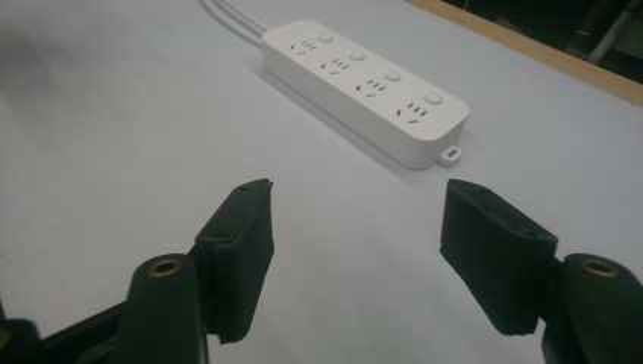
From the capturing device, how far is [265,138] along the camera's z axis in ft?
0.879

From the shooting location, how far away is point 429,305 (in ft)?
0.610

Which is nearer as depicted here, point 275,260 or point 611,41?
point 275,260

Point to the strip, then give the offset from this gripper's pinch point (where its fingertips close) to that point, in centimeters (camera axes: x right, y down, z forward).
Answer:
[364,85], offset (2.7, -8.7, 15.5)

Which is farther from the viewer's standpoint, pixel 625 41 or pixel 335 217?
pixel 625 41

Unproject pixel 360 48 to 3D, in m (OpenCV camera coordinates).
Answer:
(0.037, -0.124, 0.305)

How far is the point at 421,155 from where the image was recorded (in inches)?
9.48

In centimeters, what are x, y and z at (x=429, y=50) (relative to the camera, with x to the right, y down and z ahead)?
(12.4, -14.9, 37.0)

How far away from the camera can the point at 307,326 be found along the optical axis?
0.576 feet

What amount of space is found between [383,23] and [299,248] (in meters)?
0.327

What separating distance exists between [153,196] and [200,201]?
0.033m

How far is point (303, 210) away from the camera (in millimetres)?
224

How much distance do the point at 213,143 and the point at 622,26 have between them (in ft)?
5.522

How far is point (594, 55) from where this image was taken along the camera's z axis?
4.490 feet

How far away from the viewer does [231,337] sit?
73mm

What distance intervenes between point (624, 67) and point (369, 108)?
1.920 meters

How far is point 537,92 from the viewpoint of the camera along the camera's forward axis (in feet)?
1.074

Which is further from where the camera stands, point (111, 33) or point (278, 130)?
point (111, 33)
